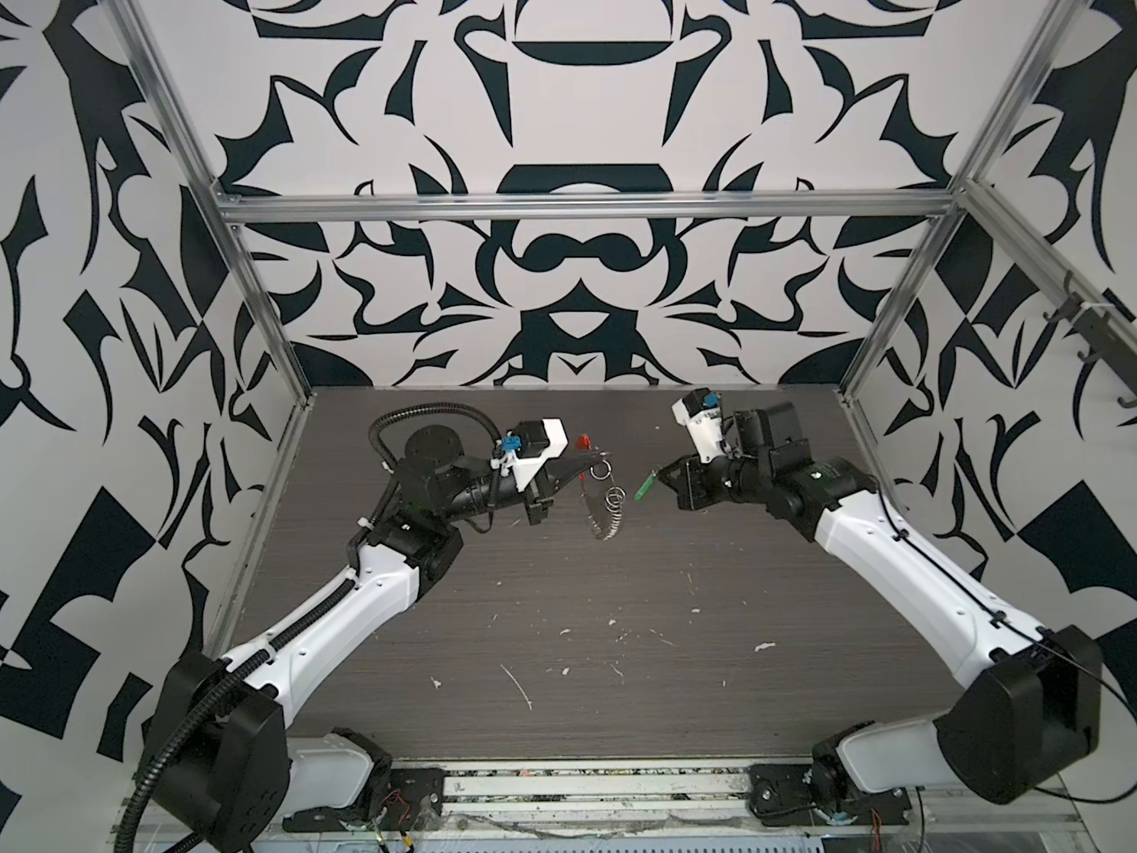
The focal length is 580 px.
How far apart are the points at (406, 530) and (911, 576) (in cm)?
47.3
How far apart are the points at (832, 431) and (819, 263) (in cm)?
35.0
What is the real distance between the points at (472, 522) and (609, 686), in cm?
36.1
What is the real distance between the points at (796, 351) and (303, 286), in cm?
99.9
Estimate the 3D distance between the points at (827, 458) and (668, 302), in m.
0.439
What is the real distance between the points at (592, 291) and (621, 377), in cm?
22.7
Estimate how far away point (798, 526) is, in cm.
59.0
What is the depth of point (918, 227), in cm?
100.8
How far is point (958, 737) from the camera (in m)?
0.459
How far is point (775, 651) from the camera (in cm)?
88.8
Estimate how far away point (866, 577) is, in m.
0.543
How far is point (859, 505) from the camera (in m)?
0.552
